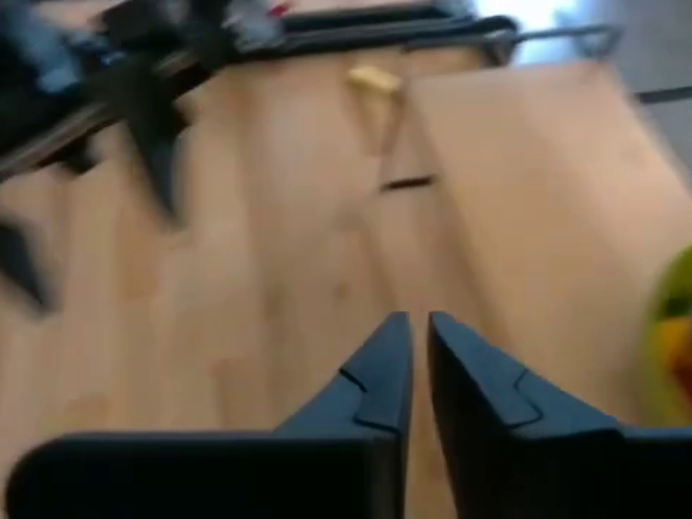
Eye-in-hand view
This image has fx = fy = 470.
Which one is deeper in the image, pixel <480, 38> or pixel <228, 381>? Answer: Pixel <480, 38>
So how far away from us is pixel <62, 284> in this picture, in m? Answer: ~0.471m
In terms of distance from the camera, does pixel <624, 43> exceed pixel <117, 92>? Answer: Yes
What's the camera's distance to pixel <542, 180>, in m? Answer: ~0.348m
Length of the straight line joining pixel <624, 43> and pixel <117, 92>, in m? Answer: ~2.406m
Less than 0.5m from the camera: is that where pixel <567, 120> is? Answer: Yes
